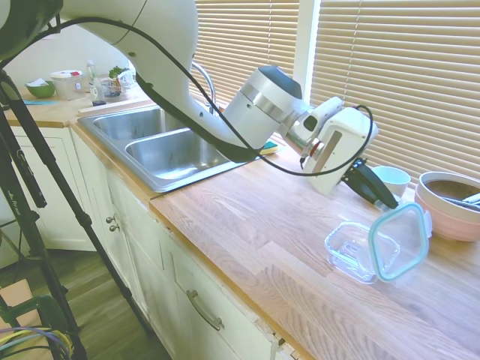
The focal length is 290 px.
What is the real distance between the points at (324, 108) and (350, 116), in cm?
4.5
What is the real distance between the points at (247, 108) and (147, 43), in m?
0.192
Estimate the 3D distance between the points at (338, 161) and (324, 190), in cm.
9.5
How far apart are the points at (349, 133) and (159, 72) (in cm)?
29.9
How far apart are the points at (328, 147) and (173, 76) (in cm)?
29.6
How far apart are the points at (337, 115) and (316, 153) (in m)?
0.099
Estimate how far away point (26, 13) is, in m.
0.225
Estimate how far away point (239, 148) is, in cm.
50.1
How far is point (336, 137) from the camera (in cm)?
50.0
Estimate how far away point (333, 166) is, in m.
0.542
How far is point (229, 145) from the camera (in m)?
0.497
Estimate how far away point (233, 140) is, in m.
0.494
